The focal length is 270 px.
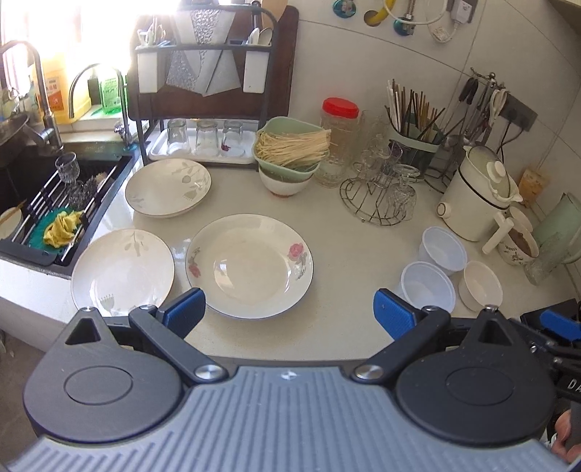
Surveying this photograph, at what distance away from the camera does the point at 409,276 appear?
465 millimetres

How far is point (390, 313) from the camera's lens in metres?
0.12

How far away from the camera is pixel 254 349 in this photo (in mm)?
361

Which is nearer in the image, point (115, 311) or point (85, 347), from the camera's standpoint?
point (85, 347)

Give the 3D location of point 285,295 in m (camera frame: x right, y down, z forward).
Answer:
(-0.007, 0.103, 0.411)

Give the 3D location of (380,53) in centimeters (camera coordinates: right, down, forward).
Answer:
(23.2, -44.9, 57.0)

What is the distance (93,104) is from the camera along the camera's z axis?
70.7cm

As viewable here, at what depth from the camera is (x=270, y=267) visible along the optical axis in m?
0.46

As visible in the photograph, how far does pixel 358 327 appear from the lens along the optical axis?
410 mm

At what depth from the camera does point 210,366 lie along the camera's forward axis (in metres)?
0.06

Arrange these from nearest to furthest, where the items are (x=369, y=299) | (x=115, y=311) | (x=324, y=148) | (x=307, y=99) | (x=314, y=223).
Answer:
1. (x=115, y=311)
2. (x=369, y=299)
3. (x=324, y=148)
4. (x=314, y=223)
5. (x=307, y=99)

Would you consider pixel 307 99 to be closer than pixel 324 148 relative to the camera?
No

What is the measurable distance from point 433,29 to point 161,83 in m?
0.69

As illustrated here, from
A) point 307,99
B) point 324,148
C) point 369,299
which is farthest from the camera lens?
point 307,99

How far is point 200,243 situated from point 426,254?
42.8 cm

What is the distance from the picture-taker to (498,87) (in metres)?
0.50

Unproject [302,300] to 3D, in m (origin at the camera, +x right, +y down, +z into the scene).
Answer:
(0.020, 0.117, 0.430)

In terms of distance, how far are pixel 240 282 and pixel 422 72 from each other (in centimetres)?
70.1

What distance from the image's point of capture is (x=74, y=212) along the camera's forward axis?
1.780 ft

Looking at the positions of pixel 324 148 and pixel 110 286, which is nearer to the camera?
pixel 110 286

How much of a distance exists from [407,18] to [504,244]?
63.9 centimetres

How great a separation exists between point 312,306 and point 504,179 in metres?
0.59

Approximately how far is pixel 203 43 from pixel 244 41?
0.266 ft
